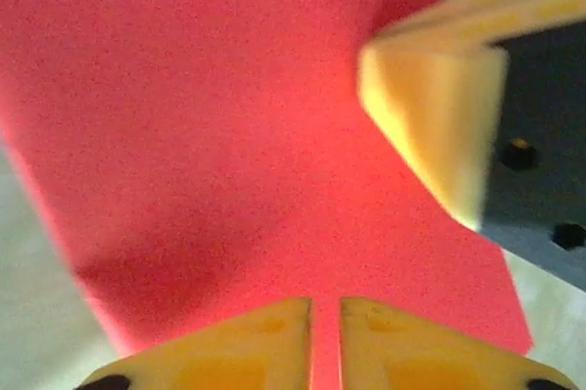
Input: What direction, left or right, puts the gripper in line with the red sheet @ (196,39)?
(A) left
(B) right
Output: A
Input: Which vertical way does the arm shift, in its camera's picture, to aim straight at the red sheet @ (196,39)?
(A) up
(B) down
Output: A
